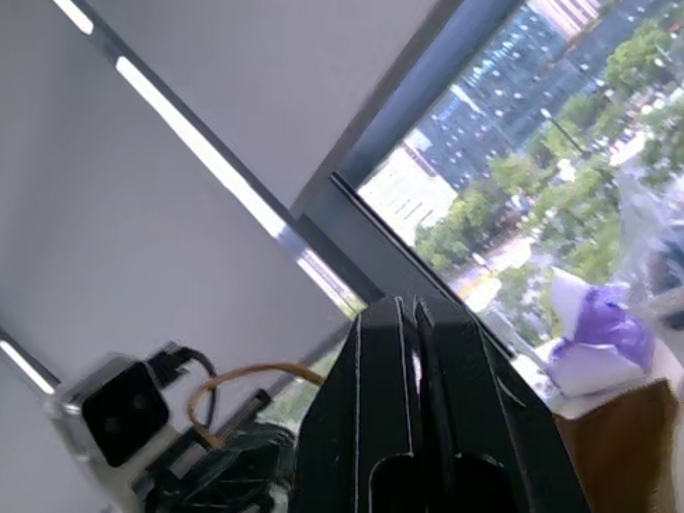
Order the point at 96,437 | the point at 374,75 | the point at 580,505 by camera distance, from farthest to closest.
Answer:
the point at 374,75
the point at 96,437
the point at 580,505

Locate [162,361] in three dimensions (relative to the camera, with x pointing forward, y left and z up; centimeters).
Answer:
(28.0, 8.9, -5.3)

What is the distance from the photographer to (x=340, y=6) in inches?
35.16

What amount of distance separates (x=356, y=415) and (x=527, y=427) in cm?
2.1

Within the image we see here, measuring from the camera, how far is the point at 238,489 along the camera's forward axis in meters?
0.26

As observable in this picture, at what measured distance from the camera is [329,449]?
0.07m

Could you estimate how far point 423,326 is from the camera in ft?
0.27

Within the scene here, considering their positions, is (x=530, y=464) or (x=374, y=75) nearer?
(x=530, y=464)

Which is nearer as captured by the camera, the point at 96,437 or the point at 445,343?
the point at 445,343

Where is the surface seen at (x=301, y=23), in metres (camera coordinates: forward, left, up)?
(0.941, 0.067, 0.390)

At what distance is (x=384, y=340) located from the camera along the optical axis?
7.9 centimetres

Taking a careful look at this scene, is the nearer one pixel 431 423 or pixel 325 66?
pixel 431 423

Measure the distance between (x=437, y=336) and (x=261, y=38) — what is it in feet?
3.30

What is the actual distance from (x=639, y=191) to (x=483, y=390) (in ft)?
1.71

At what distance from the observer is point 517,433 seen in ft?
0.21

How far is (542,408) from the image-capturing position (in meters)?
0.07

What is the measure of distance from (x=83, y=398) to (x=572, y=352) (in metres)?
0.53

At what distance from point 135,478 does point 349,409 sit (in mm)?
227

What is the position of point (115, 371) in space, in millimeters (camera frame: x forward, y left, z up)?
(264, 106, -54)

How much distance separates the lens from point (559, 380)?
0.65 m

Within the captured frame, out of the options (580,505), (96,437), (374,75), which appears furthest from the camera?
(374,75)

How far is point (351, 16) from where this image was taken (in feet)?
2.92
